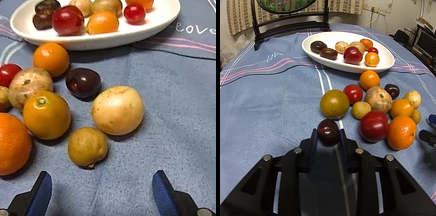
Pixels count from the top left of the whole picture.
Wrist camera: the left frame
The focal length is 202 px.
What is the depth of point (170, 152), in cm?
14.3
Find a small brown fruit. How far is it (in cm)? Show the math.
Pixel: (88, 146)
Edge pixels: (88, 126), (88, 168)
Span in the image = 168 − 126 = 42 px
Physical span ≈ 2.9 cm
Distance = focal length × physical span ÷ span in the image = 202 × 2.9 ÷ 42 = 13.9 cm
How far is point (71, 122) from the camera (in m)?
0.17
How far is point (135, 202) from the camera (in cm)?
12.5
